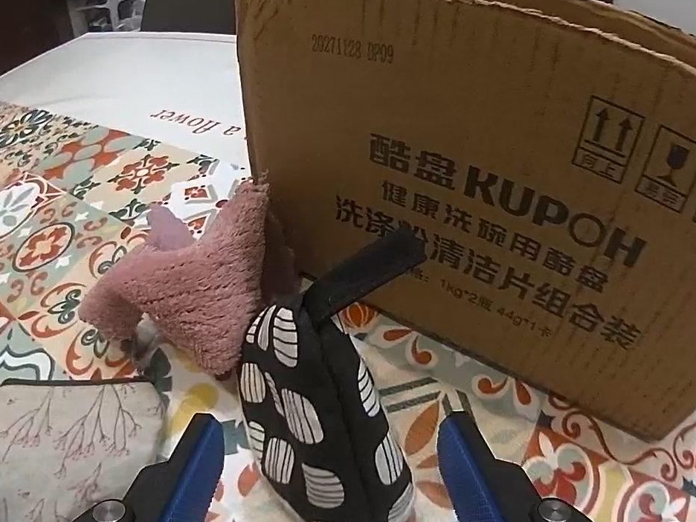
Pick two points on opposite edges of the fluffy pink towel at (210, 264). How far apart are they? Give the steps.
True span ≈ 7.3 cm
Edges: (161, 330), (267, 190)
Span in the image = √((267 − 161)² + (330 − 190)²) = 176 px
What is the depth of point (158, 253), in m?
0.177
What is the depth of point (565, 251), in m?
0.139
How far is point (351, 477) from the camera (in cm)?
13.0
